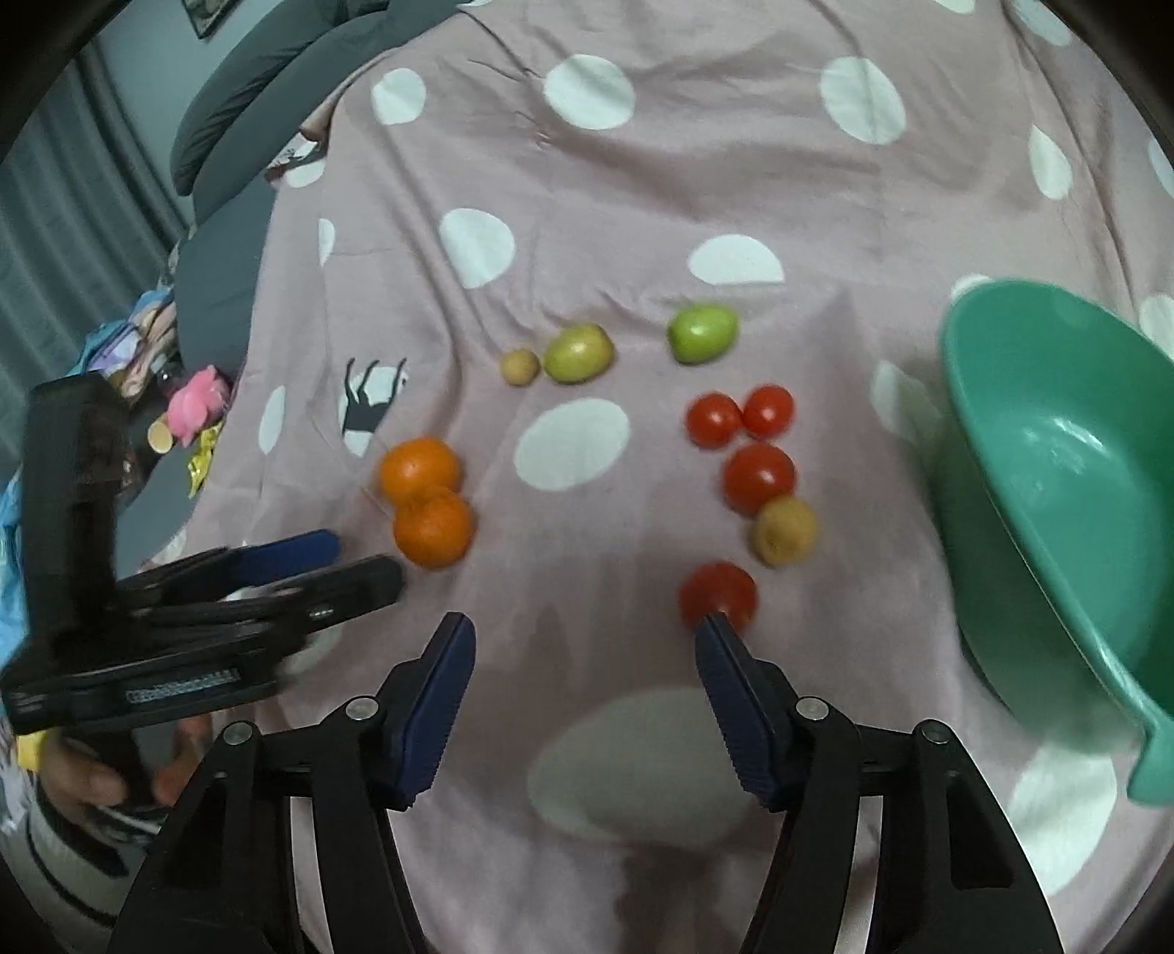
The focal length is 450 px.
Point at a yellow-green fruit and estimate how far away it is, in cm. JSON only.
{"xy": [580, 352], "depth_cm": 26.8}
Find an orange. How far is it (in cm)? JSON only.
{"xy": [434, 528], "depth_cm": 20.9}
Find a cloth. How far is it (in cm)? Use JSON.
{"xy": [829, 166], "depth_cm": 21.9}
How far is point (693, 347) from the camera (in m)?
0.249
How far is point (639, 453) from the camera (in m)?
0.232
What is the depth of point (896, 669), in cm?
10.7
